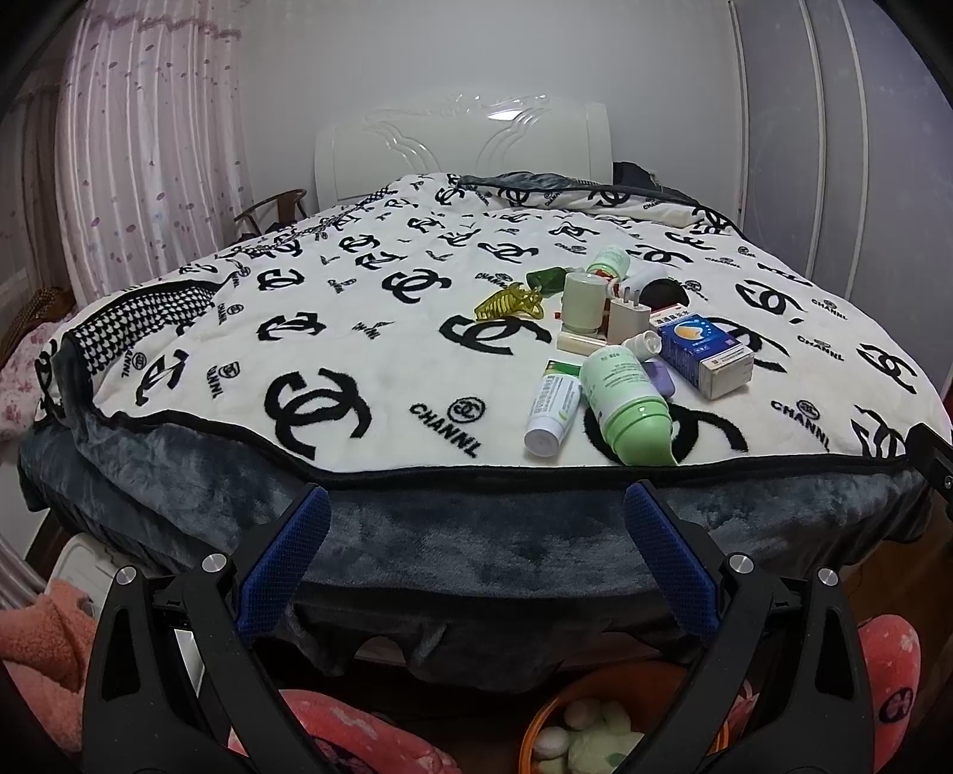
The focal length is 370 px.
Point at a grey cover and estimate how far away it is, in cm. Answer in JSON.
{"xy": [477, 536], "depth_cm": 19.6}
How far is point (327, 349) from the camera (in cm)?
36.3
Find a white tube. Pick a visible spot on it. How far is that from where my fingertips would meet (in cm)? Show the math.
Where the fingertips would meet: pixel (478, 482), depth ≈ 13.1 cm
White tube: pixel (553, 411), depth ≈ 23.1 cm
Forward = object depth - fingertip depth = 23.1 - 13.1 = 10.0 cm
Right of the fingertips ≈ 4.7 cm
Down from the fingertips ≈ -1.9 cm
Total distance = sqrt(forward^2 + right^2 + down^2) = sqrt(10.0^2 + 4.7^2 + (-1.9)^2) = 11.2 cm
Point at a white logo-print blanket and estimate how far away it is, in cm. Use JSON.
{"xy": [358, 334], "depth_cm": 39.0}
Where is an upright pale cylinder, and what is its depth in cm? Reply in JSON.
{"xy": [582, 302], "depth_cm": 32.5}
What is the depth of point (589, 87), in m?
1.571
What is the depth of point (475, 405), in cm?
26.3
